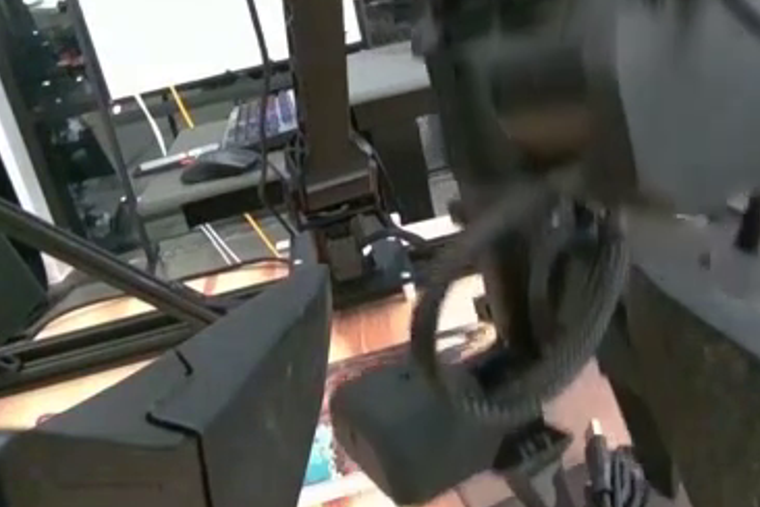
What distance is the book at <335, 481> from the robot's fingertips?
Around 360 mm, I'd say.

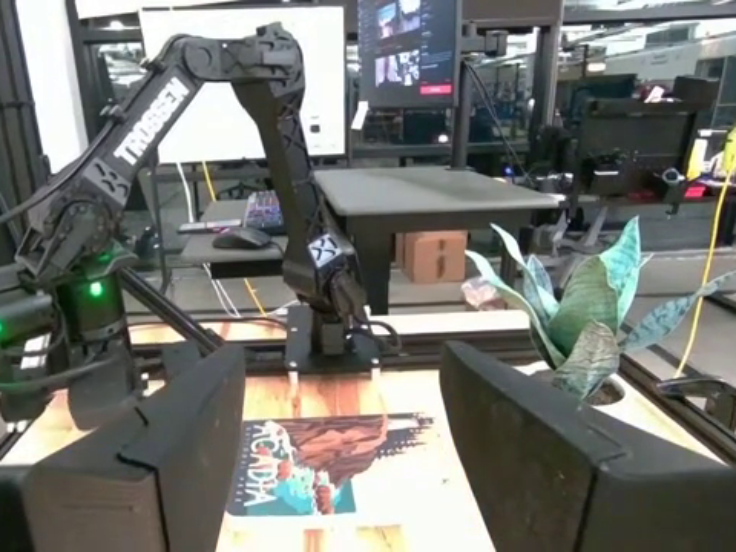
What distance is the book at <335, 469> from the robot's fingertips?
Around 399 mm, I'd say.

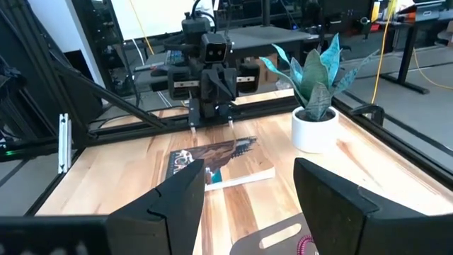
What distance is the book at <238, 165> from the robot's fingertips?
Around 372 mm, I'd say.

